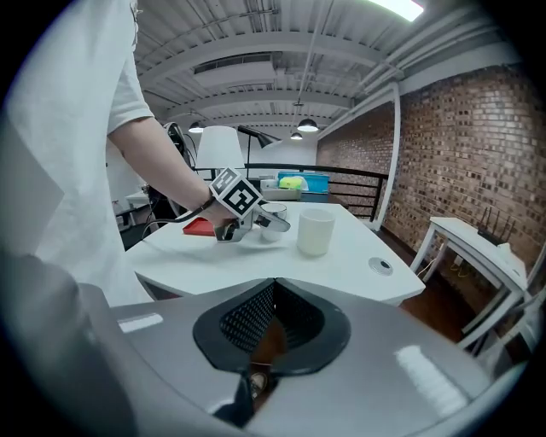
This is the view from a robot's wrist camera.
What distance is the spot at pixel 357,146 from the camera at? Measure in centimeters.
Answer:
269.3
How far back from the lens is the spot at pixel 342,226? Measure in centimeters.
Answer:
45.4
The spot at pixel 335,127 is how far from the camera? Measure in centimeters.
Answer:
377.3
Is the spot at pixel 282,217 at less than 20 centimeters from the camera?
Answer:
nope
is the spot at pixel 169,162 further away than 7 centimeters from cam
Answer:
yep
